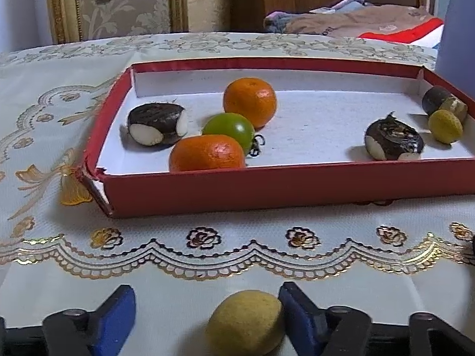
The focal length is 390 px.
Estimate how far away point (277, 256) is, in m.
0.188
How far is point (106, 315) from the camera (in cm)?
10.5
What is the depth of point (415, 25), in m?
1.313
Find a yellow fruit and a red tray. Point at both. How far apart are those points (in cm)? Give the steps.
Yellow fruit: pixel (245, 332), depth ≈ 12.6 cm
Red tray: pixel (313, 184), depth ≈ 20.5 cm
Offset in the image plane ≈ 7.1 cm
Depth offset = 20.5 − 12.6 = 7.9 cm
Distance = √(offset in the image plane² + depth offset²) = √(7.1² + 7.9²) = 10.6 cm
